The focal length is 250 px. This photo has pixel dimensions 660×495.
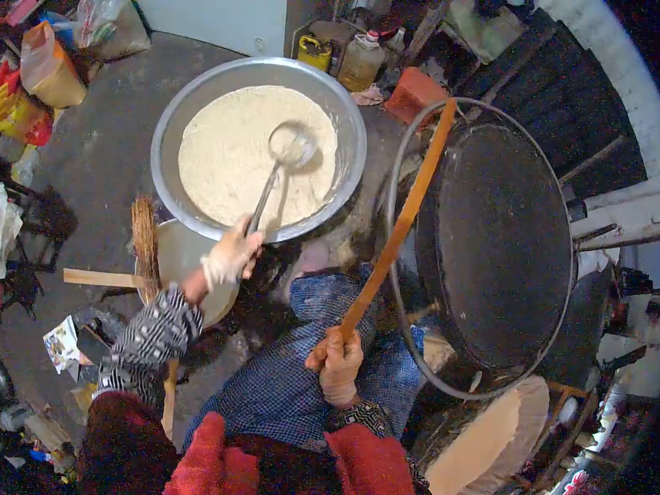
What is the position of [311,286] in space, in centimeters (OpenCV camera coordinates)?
(-4.4, 9.4, 60.1)

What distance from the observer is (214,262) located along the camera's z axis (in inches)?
14.08

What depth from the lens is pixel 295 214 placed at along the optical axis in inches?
24.85

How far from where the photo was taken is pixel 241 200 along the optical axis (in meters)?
0.617

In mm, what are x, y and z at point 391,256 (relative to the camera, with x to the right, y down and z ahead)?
(88, 13, 357)

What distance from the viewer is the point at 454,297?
445 millimetres

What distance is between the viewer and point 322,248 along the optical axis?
0.924m

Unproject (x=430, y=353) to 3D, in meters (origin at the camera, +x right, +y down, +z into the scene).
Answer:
(0.449, 0.457, 0.974)

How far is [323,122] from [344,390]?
0.679 metres

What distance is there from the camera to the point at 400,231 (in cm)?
35.1

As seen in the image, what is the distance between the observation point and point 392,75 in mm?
967

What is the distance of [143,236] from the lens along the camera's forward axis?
44.3cm

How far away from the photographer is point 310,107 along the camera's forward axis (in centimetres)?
67.6
